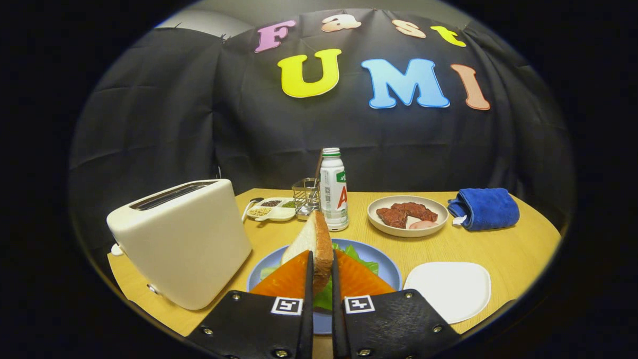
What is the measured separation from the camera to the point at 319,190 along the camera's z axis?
42.2 centimetres

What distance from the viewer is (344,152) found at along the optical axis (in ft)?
2.201

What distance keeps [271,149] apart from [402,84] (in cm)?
66.6

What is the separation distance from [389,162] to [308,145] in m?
0.341

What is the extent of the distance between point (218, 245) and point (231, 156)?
2.465 feet

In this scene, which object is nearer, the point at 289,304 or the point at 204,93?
the point at 289,304

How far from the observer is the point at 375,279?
0.085m

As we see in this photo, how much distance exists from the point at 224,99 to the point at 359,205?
2.972 feet

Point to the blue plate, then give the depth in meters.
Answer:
(386, 267), 0.204 meters

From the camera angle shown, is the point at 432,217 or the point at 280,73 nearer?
the point at 432,217

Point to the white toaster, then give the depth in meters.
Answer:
(183, 240), 0.133 meters

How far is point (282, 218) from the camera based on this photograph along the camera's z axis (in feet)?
1.416

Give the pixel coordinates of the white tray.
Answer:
(449, 290)

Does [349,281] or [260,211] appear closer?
[349,281]

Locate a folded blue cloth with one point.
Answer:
[486, 207]

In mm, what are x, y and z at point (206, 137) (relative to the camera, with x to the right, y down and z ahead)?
(-619, -267, 762)

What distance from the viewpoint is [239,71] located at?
68.4 cm

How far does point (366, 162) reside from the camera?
65.6 centimetres

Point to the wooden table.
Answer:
[510, 246]

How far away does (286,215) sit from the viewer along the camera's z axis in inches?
17.61

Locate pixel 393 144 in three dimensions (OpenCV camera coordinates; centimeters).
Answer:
(28.9, -15.6, 61.0)

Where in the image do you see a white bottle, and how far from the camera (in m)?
[334, 190], 0.355 m

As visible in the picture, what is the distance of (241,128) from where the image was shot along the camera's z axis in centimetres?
75.6
